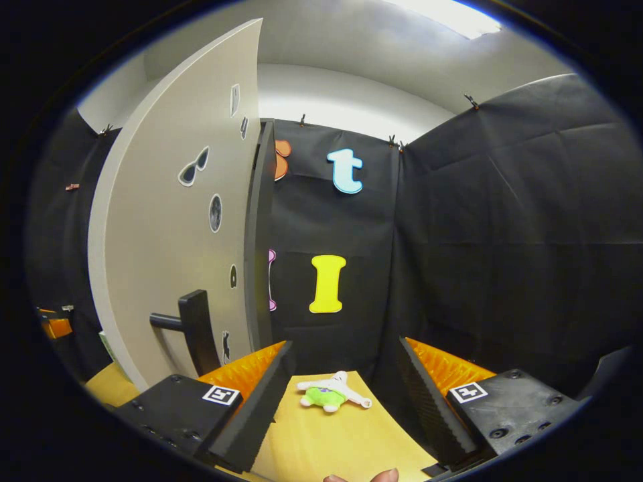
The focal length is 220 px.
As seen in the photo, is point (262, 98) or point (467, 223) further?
point (262, 98)

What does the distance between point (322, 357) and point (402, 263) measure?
70.9 cm

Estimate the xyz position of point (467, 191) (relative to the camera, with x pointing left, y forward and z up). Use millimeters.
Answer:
(-563, 678, 228)

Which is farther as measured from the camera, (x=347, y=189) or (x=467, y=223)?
(x=347, y=189)

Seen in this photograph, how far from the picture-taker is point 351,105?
113.7cm

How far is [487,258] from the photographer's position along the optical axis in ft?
1.861

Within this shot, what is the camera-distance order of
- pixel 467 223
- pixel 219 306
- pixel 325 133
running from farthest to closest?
pixel 325 133 → pixel 467 223 → pixel 219 306

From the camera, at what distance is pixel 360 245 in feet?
3.497

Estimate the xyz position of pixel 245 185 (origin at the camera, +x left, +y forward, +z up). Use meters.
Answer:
(0.148, 0.383, 0.121)

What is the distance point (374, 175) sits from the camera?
1114 mm

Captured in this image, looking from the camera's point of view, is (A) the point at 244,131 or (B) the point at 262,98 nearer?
(A) the point at 244,131

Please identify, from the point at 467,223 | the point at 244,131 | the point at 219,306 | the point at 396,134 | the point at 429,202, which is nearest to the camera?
the point at 219,306

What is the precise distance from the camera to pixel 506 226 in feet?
1.645

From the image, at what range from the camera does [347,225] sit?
3.439 feet

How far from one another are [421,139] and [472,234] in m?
0.693

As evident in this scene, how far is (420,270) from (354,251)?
1.124 ft

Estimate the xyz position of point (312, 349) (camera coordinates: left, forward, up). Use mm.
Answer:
(59, 966, -627)

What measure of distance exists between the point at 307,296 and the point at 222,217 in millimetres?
785

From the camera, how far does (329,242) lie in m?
1.016

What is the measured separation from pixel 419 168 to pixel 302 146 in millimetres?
617

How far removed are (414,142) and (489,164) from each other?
56.7 centimetres

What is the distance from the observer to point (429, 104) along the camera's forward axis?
1.370m

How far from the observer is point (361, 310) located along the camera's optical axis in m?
1.055
